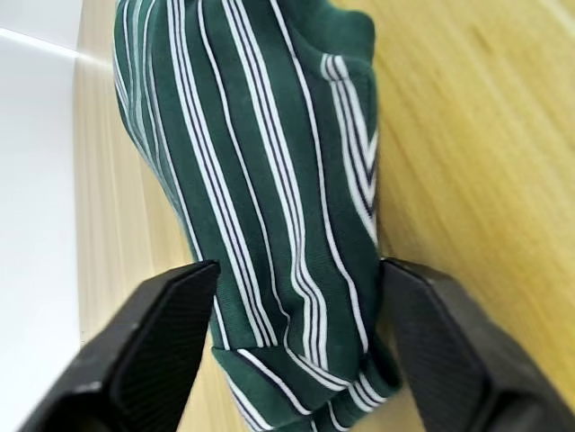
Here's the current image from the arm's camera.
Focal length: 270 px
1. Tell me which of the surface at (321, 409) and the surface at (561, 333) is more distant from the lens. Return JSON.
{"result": "surface at (321, 409)"}
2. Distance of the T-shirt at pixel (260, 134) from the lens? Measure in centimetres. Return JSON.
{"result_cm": 12.3}
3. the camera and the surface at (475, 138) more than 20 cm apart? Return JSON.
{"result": false}
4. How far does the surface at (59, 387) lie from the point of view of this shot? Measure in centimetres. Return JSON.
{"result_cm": 4.9}
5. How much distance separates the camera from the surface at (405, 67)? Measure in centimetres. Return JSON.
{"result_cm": 10.0}
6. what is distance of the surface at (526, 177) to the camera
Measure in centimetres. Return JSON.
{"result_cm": 7.6}
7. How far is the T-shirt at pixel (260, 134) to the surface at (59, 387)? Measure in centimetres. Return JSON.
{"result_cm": 10.8}
